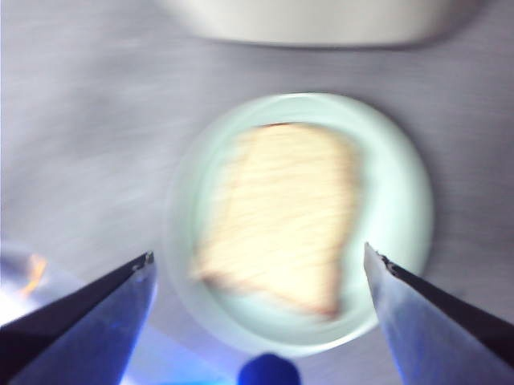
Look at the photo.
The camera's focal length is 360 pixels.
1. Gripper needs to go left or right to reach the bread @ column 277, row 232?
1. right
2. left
1
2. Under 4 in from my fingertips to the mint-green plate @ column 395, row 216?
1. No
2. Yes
1
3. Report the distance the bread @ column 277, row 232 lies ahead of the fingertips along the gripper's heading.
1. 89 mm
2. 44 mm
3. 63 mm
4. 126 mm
4
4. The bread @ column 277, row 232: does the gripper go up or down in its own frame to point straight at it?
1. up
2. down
2
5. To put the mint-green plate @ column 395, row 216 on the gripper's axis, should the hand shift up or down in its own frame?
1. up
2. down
2
